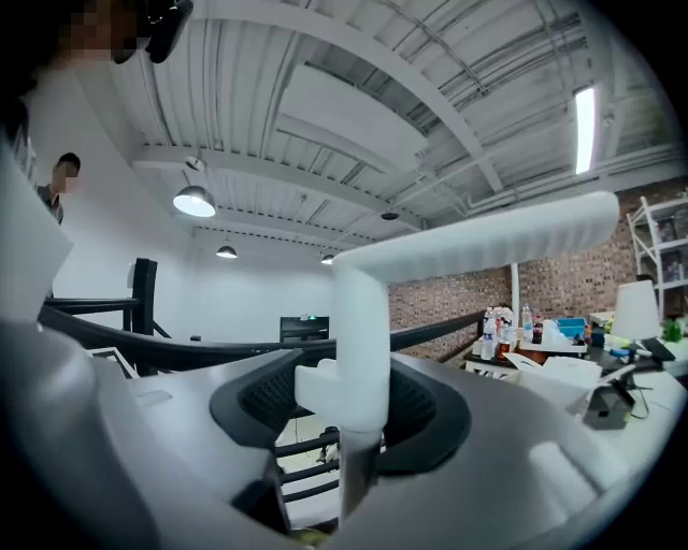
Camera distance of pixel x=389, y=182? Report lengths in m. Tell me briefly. Its depth is about 2.49 meters.
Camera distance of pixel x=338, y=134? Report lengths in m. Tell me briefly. Its depth is about 1.34 meters.
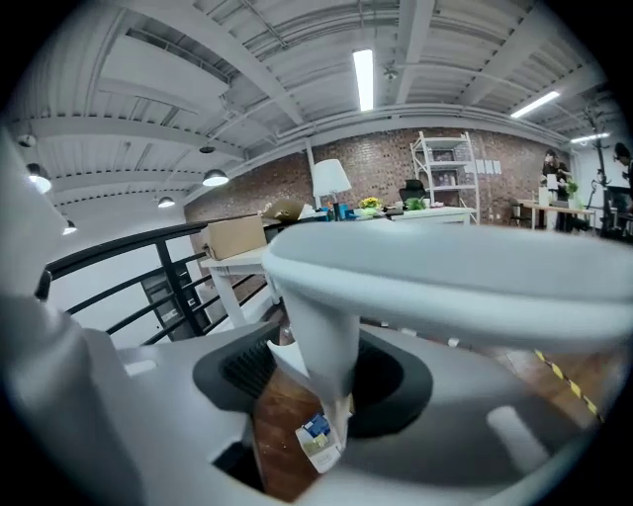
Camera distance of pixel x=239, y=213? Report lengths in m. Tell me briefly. Its depth is about 4.11 meters.
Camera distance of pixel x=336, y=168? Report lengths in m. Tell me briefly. Its depth is about 0.73 meters.
